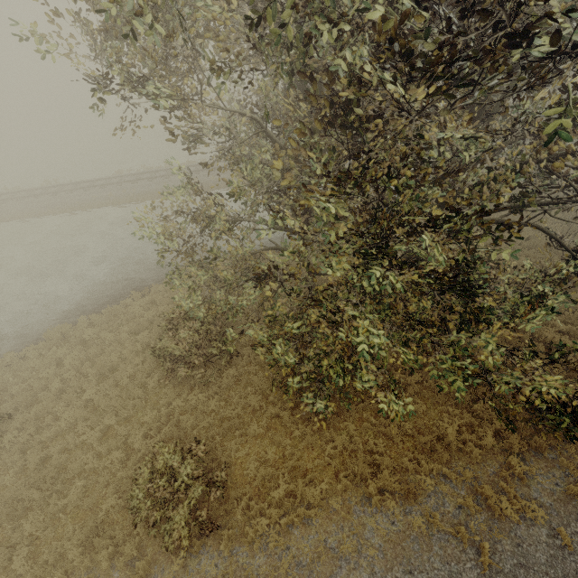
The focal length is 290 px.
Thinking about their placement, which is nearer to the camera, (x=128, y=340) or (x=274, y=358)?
(x=274, y=358)

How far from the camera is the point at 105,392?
11797 mm

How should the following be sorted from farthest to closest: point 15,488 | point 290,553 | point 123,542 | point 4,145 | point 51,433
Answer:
1. point 4,145
2. point 51,433
3. point 15,488
4. point 123,542
5. point 290,553

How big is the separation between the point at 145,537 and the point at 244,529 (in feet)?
9.60

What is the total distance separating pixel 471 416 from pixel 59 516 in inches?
549

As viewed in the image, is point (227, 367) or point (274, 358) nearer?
point (274, 358)

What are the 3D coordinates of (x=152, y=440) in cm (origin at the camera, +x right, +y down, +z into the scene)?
(-486, 538, 1027)

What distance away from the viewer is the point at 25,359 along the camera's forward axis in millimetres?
13641

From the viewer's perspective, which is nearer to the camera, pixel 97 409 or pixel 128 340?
pixel 97 409

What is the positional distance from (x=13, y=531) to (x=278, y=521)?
8.12 meters

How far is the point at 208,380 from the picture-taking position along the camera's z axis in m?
11.5

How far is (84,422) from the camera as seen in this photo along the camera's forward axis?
1117 cm

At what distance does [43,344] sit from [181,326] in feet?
25.5

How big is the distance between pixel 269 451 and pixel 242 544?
239cm

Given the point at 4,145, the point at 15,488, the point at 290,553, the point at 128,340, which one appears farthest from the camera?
the point at 4,145

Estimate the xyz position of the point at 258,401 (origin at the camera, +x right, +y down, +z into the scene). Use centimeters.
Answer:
(-113, 420, 1080)

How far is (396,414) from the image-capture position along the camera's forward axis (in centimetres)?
656

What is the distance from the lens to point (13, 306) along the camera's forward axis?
1675 cm

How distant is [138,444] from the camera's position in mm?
10117

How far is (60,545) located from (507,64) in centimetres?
1422

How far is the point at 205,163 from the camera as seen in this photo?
8133 mm

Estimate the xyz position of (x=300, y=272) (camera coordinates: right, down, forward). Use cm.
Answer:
(26, -38, 660)
